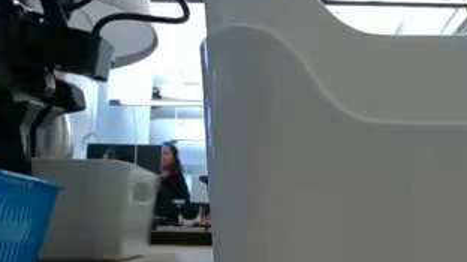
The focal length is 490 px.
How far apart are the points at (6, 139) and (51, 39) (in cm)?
8.5
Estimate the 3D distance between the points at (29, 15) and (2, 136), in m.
0.100
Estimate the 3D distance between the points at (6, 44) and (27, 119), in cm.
5.7
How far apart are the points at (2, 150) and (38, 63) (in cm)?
7.5
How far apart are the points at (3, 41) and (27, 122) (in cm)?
6.2
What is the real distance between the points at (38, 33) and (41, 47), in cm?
1.0
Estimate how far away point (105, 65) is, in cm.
40.5
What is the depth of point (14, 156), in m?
0.381
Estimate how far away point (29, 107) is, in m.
0.370
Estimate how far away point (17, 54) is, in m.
0.363
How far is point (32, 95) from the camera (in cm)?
43.2
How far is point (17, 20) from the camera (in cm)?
36.5
